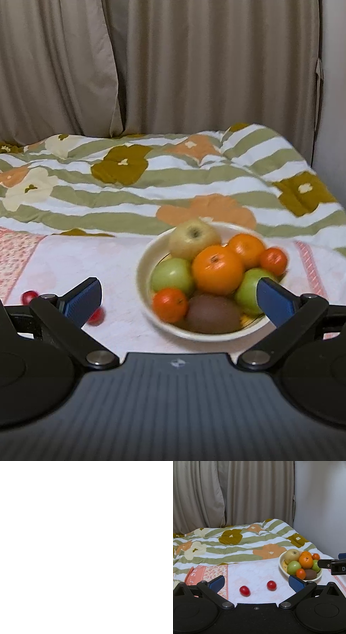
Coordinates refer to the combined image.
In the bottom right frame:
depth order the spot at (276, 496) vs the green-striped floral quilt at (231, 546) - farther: spot at (276, 496)
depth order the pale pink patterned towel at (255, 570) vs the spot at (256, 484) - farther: spot at (256, 484)
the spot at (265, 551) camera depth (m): 0.82
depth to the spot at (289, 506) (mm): 1380
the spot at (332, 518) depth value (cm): 78
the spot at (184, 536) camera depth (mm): 1151
